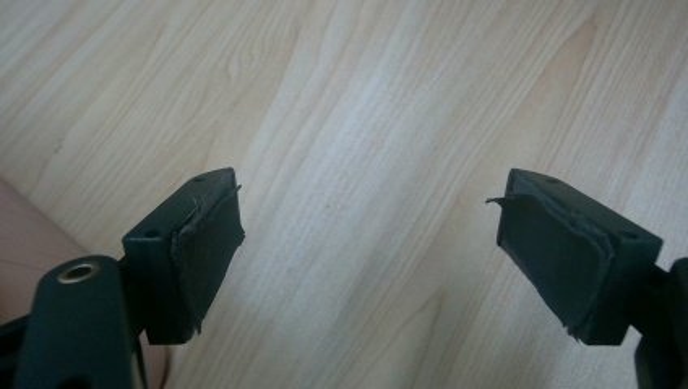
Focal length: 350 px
**Question:** Tell me how far into the scene the spot at (297,253) sits, measured from the camera. Give it in m. Digits only.
**Answer:** 0.150

**Question:** What's the z-distance of the spot at (547,162) from the camera, in m? Digits only.
**Answer:** 0.140

**Question:** The spot at (93,187) vs the spot at (30,230), which is nearer the lens?
**Answer:** spot at (30,230)

**Question:** What depth does the camera see the spot at (549,365) at, in m? Digits only.
**Answer:** 0.116

